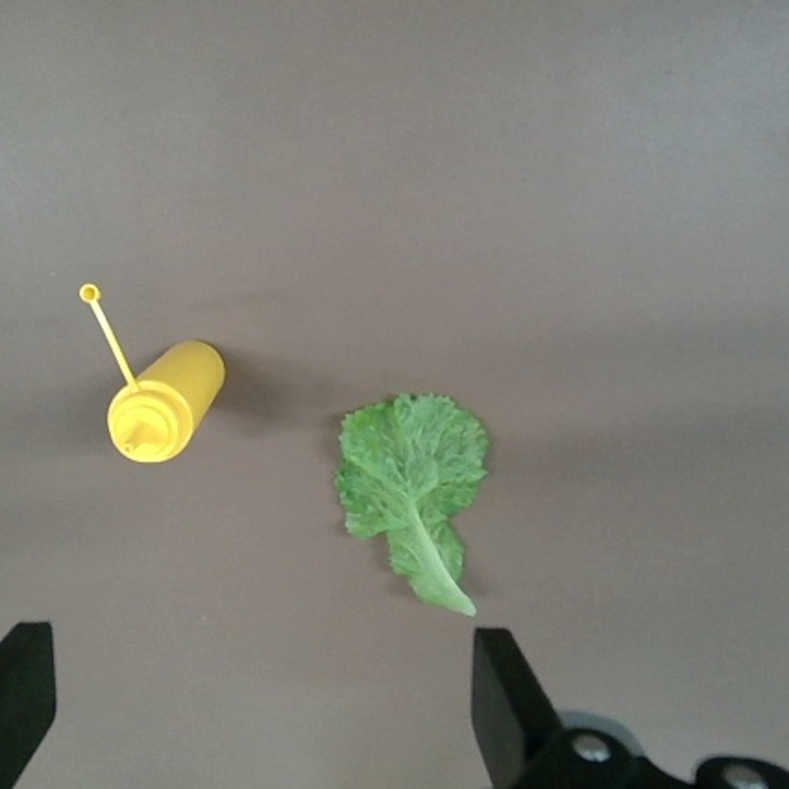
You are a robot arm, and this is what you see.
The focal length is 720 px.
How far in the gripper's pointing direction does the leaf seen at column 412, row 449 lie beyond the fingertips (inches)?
Approx. 14.1 in.
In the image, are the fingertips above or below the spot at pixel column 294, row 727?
The fingertips appear above the spot at pixel column 294, row 727 in the image.
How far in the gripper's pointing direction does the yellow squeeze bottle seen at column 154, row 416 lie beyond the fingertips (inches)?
Approx. 8.7 in.
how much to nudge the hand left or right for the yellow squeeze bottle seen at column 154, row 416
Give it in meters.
Should be 0.074 m left.
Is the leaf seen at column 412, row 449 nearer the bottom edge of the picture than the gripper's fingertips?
No.
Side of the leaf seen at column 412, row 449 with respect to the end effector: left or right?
That's right.
